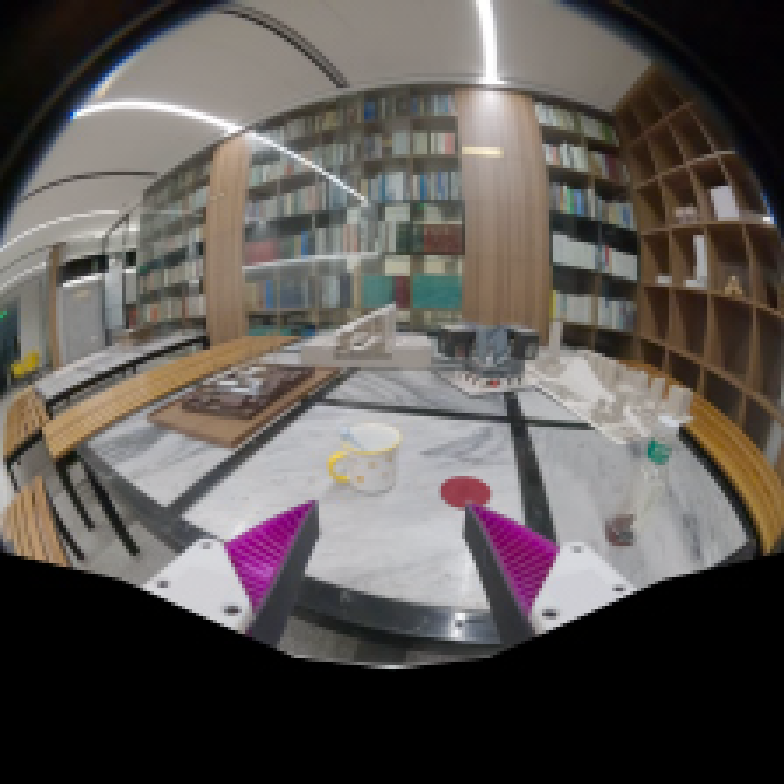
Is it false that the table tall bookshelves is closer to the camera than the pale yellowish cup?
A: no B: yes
B
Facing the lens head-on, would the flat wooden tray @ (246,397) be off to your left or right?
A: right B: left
A
